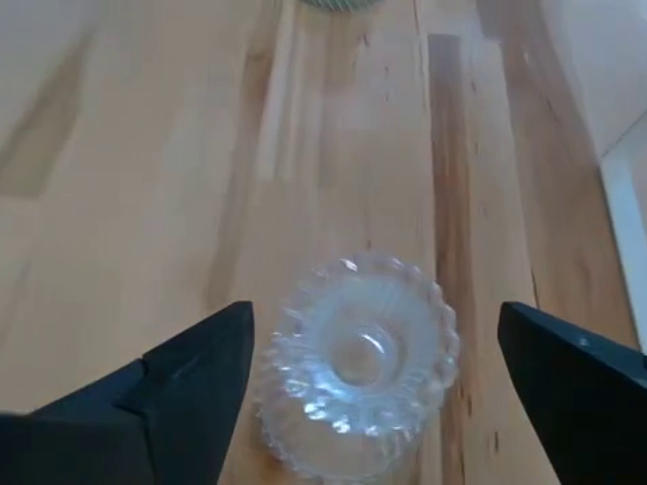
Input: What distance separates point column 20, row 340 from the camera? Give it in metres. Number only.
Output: 0.178
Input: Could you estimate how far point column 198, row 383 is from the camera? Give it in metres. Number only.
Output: 0.074
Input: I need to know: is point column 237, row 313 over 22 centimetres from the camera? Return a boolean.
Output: False
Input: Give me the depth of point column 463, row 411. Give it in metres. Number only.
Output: 0.169
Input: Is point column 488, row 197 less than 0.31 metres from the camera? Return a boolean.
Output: True
